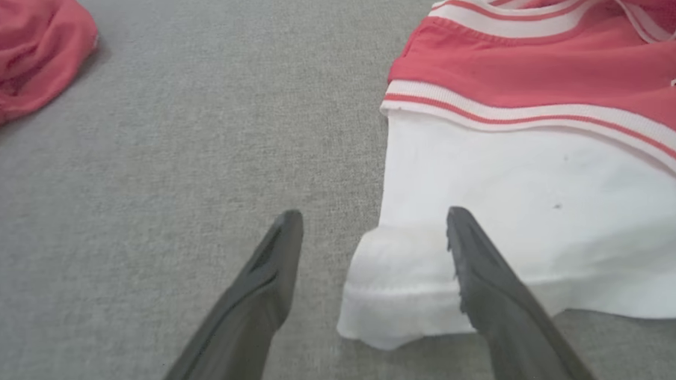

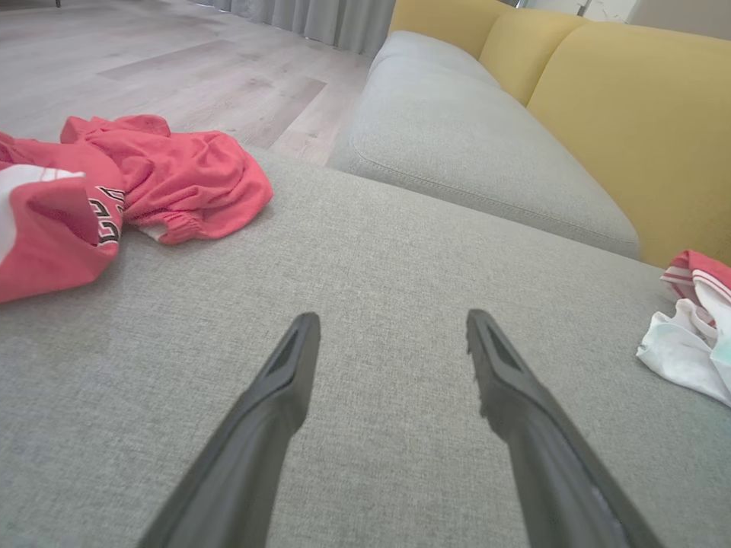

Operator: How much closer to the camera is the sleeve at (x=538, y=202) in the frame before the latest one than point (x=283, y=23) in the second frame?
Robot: 315.8 cm
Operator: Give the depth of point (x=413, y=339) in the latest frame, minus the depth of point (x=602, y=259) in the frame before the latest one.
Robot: 10.7 cm
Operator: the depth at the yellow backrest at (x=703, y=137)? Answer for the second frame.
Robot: 59.7 cm
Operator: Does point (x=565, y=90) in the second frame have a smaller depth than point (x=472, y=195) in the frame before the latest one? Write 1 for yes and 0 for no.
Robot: 0
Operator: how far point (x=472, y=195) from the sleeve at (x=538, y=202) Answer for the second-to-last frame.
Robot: 2.3 cm
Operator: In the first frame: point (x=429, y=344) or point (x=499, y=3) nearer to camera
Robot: Point (x=429, y=344)
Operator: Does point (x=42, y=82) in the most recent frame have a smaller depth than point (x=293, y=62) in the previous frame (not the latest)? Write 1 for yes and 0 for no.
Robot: 0
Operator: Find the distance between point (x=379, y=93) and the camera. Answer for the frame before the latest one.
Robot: 18.7 cm
